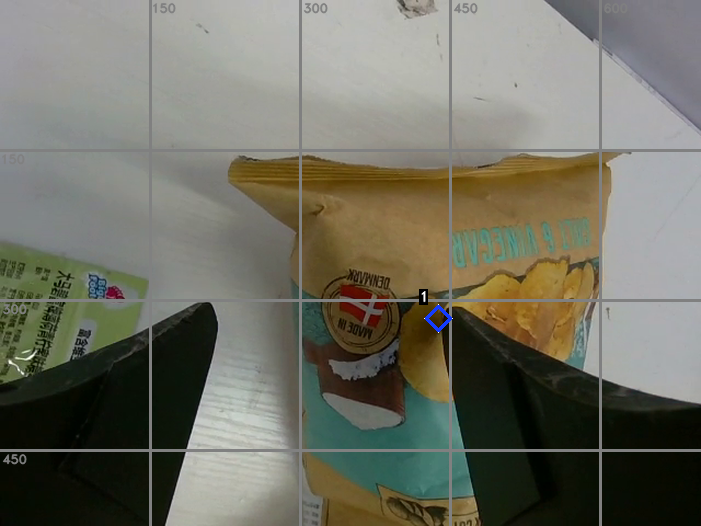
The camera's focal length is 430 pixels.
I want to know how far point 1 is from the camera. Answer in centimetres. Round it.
15 centimetres, roughly.
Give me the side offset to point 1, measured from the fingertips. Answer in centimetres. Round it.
Should be 4 centimetres to the right.
